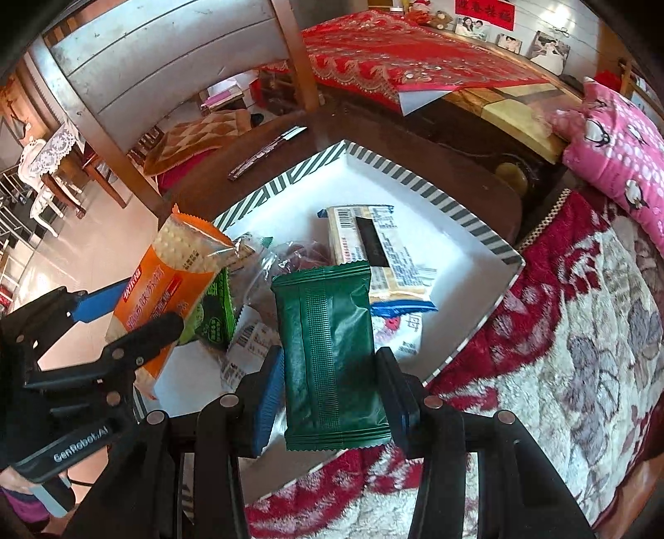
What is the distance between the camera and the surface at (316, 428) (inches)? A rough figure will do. Maybe 4 inches.
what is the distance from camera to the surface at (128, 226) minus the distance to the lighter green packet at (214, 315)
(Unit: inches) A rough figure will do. The gap is 36 inches.
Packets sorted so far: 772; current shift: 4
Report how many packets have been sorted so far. 772 packets
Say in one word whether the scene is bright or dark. Bright
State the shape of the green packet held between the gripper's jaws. Roughly rectangular
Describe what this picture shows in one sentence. A black gripper holds a green packet above a white box of assorted packets on a wooden chair, in a room with red patterned fabrics.
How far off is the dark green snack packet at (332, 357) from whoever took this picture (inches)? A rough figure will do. Roughly 5 inches.
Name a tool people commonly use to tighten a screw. A screwdriver
